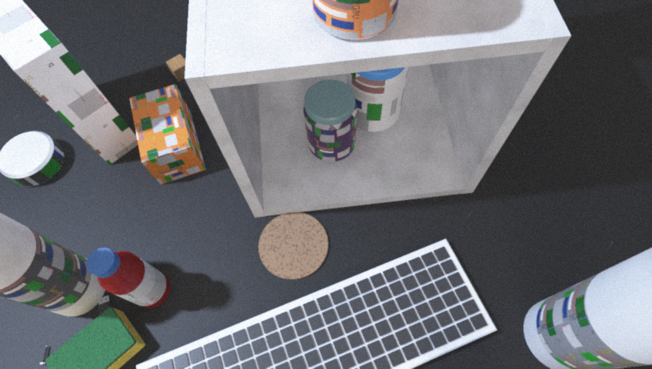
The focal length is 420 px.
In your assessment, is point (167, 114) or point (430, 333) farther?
point (167, 114)

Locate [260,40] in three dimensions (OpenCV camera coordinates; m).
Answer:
(-0.057, -0.125, 0.366)

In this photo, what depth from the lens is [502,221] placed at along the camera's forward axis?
1.977ft

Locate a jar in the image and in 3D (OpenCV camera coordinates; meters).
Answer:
(330, 120), at (0.006, -0.083, 0.543)

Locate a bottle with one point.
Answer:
(128, 277)

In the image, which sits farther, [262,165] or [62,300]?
[262,165]

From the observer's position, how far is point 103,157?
0.65m

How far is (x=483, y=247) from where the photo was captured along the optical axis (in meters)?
0.59

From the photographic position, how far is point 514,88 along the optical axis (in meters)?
0.43

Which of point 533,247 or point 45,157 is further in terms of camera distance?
point 45,157

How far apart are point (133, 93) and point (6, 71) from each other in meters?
0.26

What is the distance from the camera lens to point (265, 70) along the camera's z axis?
35.1 cm

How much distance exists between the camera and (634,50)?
73.4 centimetres

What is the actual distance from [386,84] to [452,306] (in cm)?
30.0

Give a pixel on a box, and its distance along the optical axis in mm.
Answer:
(61,81), 524 mm

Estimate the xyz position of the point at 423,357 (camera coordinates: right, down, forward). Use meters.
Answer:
(0.119, 0.212, 0.513)

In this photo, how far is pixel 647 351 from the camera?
1.130ft

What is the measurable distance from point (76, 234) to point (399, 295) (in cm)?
47.4

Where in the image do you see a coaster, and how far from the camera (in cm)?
[293,245], 59.5 cm

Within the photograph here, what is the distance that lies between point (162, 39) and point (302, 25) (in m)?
0.53

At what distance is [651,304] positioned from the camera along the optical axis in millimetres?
317
